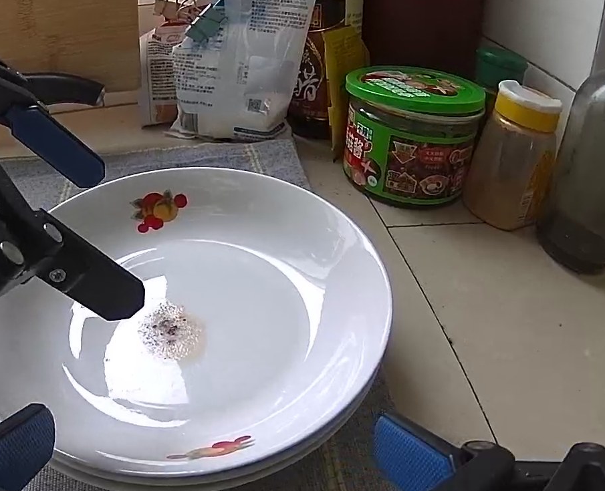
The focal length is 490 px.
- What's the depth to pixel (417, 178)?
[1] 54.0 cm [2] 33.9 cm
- 2
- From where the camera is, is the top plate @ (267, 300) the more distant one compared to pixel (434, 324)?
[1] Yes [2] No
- 2
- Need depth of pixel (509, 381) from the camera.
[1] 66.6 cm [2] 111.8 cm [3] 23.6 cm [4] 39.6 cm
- 3
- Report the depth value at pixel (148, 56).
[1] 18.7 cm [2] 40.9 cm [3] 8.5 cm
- 2
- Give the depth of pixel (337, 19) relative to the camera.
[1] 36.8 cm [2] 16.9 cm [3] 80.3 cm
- 1
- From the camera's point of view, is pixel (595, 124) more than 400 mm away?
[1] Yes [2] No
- 2
